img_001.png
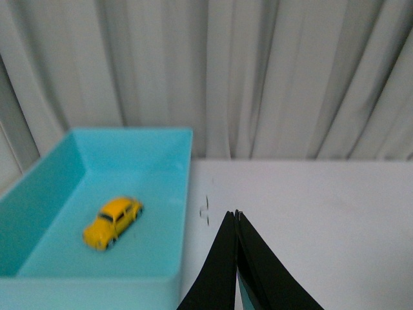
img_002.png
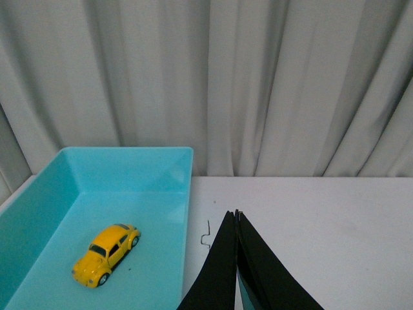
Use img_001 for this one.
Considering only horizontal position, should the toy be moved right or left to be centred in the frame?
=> Right
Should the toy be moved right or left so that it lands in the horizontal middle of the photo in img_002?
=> Right
